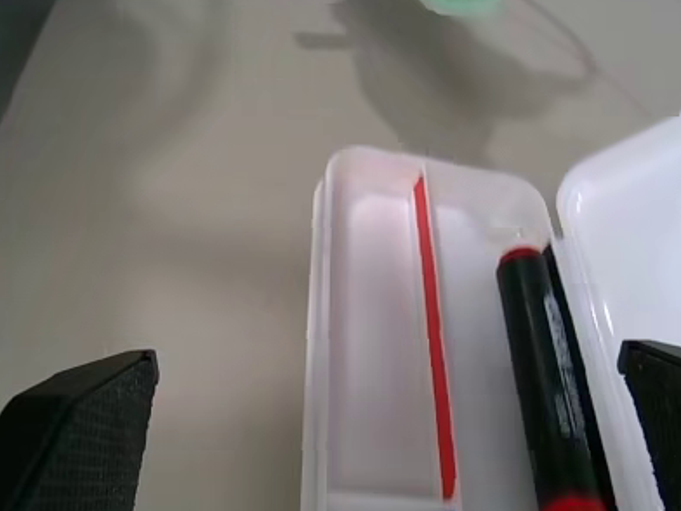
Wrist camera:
The distance between the lens and point [405, 416] is 22cm.
Looking at point [600, 205] and point [113, 4], the one further back is point [113, 4].
The Euclidean distance from point [405, 416] to point [115, 470] measures 15cm.
